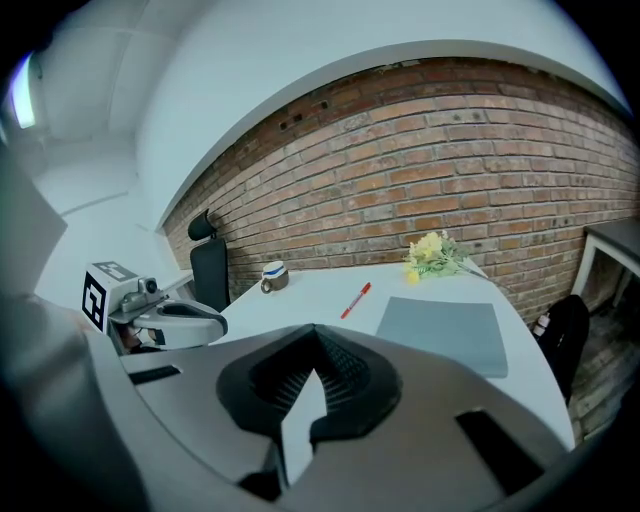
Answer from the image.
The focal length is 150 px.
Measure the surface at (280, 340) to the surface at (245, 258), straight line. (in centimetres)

About 99.6 centimetres.

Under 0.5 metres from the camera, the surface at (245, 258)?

Nope.

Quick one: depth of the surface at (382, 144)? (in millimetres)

I'd say 440 millimetres.

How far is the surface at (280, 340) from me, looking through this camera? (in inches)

3.1 inches.

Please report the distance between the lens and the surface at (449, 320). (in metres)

Its depth is about 0.216 metres.

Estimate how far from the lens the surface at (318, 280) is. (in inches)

20.8 inches.

